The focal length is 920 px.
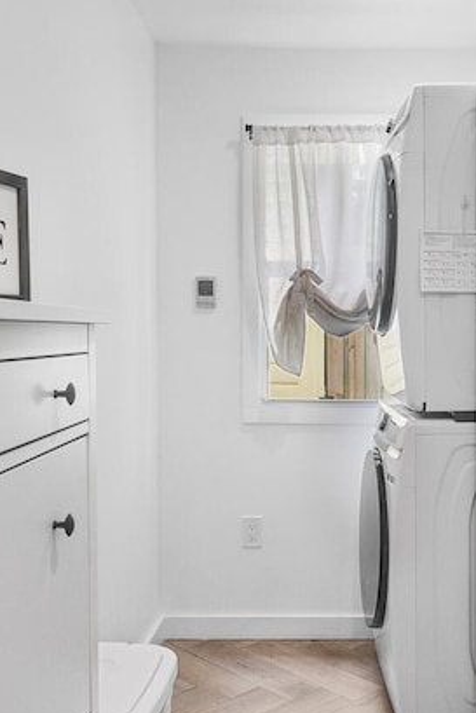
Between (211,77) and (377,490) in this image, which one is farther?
(211,77)

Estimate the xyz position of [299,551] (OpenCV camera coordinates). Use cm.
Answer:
(25, 81, 371)

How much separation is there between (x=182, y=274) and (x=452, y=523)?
65.6 inches

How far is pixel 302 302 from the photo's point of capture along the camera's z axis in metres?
3.73

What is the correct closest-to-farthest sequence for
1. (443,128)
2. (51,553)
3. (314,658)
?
(51,553)
(443,128)
(314,658)

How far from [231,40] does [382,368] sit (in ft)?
4.82

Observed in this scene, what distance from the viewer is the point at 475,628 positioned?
260 cm

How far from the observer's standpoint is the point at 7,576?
3.36 ft

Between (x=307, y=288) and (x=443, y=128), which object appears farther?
(x=307, y=288)

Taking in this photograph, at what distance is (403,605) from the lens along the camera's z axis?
264cm

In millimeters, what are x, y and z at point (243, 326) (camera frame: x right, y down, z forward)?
(27, -110, 3777)

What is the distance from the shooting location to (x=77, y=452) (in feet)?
4.35

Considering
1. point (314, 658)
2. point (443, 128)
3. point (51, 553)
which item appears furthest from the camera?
point (314, 658)

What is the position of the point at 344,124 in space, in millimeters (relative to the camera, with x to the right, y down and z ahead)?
(426, -895, 3717)

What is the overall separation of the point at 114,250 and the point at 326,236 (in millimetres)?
1011

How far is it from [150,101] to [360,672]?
7.60ft

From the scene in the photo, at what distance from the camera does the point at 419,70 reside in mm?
3752

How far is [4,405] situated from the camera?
1032 millimetres

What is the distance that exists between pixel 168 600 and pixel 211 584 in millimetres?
192

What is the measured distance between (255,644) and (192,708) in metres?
0.73

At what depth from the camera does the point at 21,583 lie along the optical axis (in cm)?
107

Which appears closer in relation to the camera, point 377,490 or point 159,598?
point 377,490

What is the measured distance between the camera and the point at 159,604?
3.70 metres
